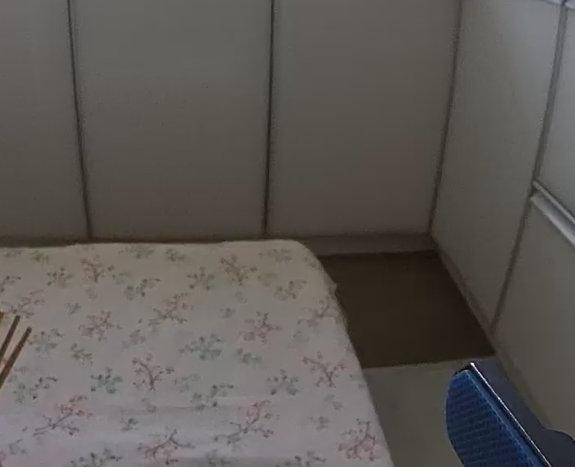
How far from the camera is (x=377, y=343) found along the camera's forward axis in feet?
3.950

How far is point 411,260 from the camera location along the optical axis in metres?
1.469

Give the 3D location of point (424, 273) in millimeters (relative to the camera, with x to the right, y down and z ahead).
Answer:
(332, 98, 1422)

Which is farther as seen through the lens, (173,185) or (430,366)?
(173,185)

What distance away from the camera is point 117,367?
0.659m

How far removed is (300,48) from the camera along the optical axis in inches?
45.63

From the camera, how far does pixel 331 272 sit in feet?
4.612

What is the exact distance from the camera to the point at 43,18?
104.1 centimetres

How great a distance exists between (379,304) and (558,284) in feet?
1.616

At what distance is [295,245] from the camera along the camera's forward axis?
89.9 cm

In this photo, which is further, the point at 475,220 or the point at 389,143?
the point at 389,143

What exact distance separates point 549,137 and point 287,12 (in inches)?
21.83

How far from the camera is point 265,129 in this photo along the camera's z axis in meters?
1.237

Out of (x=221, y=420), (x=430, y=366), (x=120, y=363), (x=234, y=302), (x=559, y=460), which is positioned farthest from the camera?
(x=430, y=366)

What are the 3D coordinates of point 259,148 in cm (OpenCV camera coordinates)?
(-5.7, -17.8, 125.5)

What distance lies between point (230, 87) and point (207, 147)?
0.137 metres

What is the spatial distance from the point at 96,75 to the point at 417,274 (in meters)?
0.860

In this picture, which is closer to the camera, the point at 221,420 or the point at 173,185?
the point at 221,420

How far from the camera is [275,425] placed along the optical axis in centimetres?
60.2

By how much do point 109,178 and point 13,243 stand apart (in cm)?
29.2

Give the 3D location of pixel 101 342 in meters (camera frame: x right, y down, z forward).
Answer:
(-0.222, 0.134, 0.693)

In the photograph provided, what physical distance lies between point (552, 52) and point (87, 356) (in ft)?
2.637

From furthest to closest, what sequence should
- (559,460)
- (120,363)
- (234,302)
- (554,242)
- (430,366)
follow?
(430,366) → (554,242) → (234,302) → (120,363) → (559,460)
